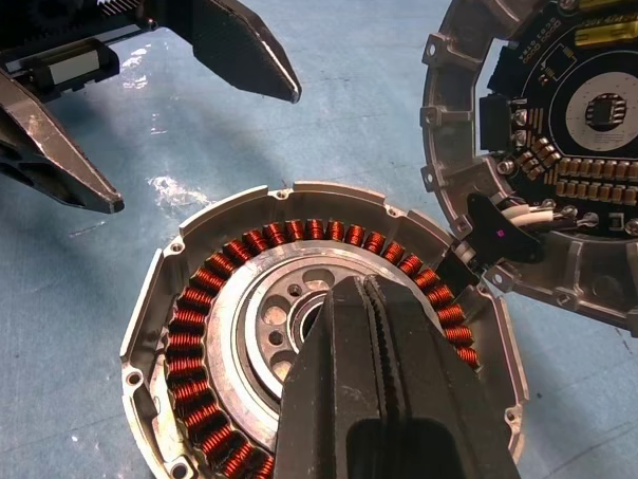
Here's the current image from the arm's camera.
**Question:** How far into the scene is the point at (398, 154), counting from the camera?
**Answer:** approximately 197 millimeters

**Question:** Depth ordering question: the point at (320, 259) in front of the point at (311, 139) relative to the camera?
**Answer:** yes

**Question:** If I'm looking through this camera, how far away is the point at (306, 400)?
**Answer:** approximately 63 millimeters

